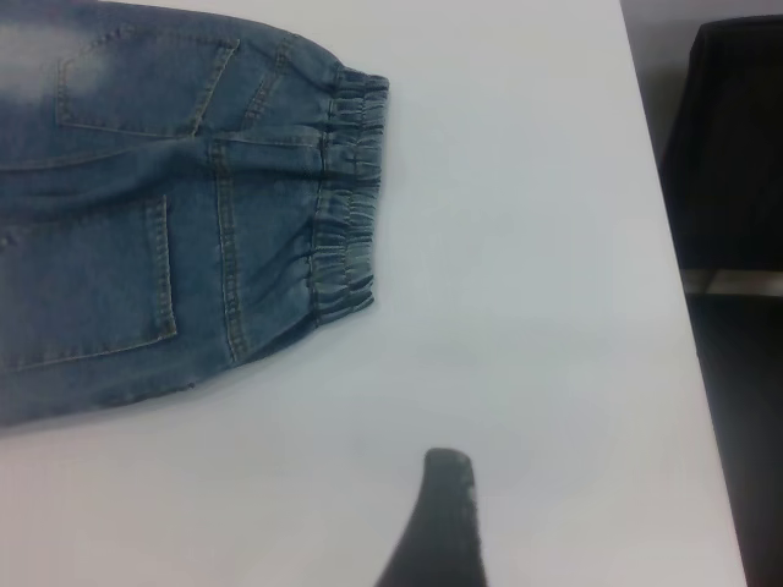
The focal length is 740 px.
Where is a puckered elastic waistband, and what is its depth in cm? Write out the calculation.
Location: (340, 284)
Endpoints: (319, 194), (375, 198)
Size in the image = sqrt((375 - 319)^2 + (198 - 194)^2) = 56 px
True size ≈ 4.0 cm
Distance = focal length * true size / size in the image = 740 * 4.0 / 56 = 52.9 cm
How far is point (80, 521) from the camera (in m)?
0.41
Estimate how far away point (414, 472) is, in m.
0.43
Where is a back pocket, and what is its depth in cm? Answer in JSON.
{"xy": [86, 284], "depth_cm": 48.7}
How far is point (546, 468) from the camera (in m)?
0.43
